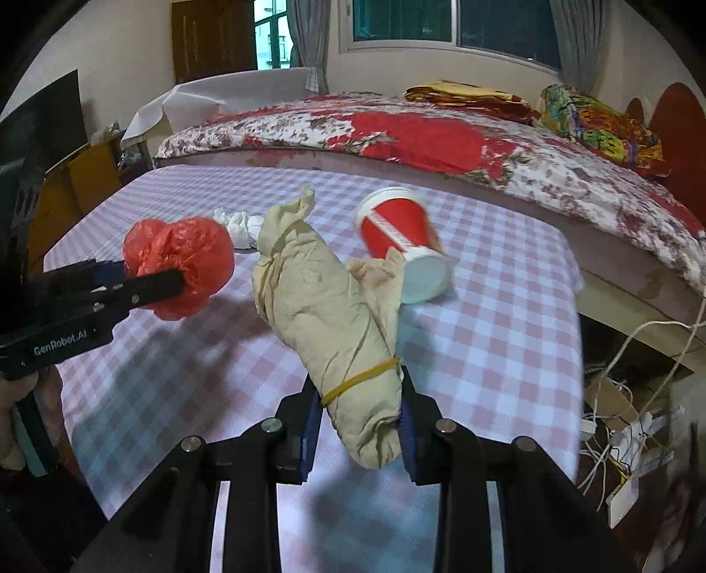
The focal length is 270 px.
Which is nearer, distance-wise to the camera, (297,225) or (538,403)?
(297,225)

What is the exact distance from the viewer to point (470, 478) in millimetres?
53

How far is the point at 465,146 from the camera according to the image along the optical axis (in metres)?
0.355

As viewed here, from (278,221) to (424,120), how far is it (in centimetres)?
47.0

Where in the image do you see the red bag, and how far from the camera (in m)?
(181, 255), 0.145 m

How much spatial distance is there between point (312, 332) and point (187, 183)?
0.624 meters

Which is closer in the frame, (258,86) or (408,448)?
(408,448)

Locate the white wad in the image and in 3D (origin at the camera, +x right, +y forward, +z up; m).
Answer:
[238, 224], at (-0.129, 0.269, 0.087)

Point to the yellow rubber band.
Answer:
[360,379]

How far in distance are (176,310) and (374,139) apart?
0.415m

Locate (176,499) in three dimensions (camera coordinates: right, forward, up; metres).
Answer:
(-0.044, 0.042, -0.048)

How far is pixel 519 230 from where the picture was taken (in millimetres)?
292

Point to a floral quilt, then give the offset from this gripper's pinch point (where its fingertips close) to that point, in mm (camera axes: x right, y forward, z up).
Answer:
(441, 136), offset (142, 245, 317)

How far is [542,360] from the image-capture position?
165mm

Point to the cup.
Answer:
(402, 237)

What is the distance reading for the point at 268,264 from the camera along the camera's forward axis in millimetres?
113

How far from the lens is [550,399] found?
143 millimetres

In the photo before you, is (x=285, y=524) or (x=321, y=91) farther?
(x=321, y=91)

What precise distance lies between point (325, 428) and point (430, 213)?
0.911 ft

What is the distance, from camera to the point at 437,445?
2.84 inches

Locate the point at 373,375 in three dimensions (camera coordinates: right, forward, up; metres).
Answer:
(0.006, 0.093, -0.025)

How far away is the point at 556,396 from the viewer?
0.144 meters
